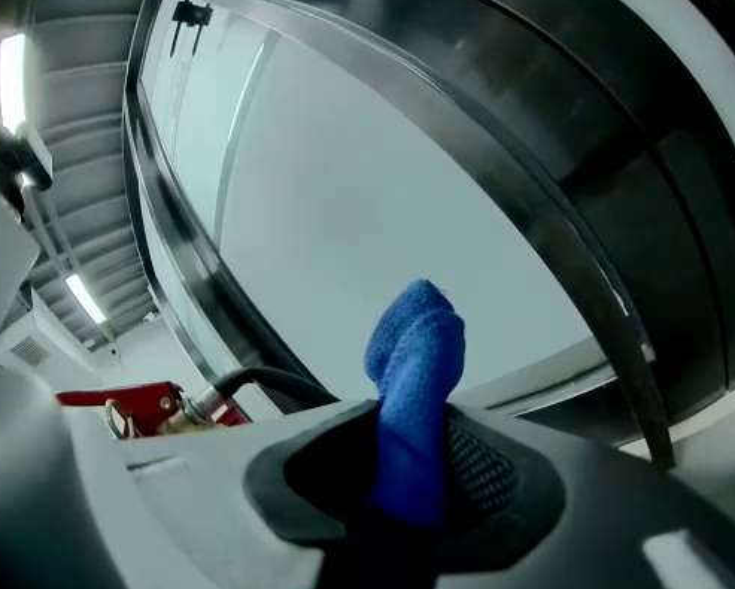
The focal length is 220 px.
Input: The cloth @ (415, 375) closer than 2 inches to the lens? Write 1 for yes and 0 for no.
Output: 0
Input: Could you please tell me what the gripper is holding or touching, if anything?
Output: A fuzzy blue cloth-like item
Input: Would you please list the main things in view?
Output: Blue fuzzy cloth-like item, dark-framed pale panels, red lever with metal ring, black hose, ceiling lights
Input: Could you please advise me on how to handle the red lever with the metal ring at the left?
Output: Avoid squeezing the lever or pulling the metal ring, as it looks like part of a fire extinguisher.
